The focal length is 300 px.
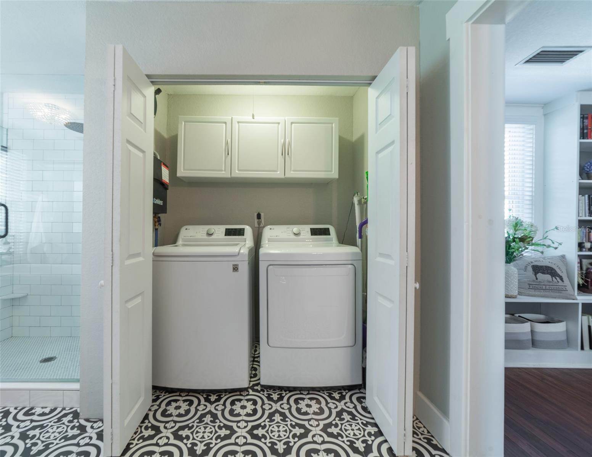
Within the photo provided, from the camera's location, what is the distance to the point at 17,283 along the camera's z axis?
87.7 inches

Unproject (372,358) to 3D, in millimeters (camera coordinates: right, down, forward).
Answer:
(443, 749, 1748)

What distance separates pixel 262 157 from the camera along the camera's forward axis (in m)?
2.67

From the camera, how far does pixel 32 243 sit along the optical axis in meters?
2.20

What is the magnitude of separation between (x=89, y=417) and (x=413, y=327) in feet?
6.15

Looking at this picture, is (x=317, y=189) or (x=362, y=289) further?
(x=317, y=189)

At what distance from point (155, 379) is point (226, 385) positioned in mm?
467

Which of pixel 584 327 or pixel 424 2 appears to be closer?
pixel 424 2

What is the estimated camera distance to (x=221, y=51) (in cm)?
175

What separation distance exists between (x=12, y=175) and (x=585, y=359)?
4618 mm

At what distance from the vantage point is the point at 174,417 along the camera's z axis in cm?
178

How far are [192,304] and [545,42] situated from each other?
9.65 feet

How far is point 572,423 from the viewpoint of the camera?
175 cm

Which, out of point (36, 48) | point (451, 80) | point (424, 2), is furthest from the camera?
point (36, 48)

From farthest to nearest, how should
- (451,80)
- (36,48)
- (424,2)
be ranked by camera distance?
(36,48) → (424,2) → (451,80)

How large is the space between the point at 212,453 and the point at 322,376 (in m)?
0.81

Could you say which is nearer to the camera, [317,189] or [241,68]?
[241,68]

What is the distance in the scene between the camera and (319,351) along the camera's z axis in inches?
80.1

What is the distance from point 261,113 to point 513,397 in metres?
3.03

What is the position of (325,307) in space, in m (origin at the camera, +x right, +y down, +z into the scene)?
(0.20, 0.53, 2.03)

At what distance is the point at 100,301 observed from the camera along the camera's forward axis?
1728 mm

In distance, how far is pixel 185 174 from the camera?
103 inches

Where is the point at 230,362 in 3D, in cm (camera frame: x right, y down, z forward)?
(-43, 89, 200)
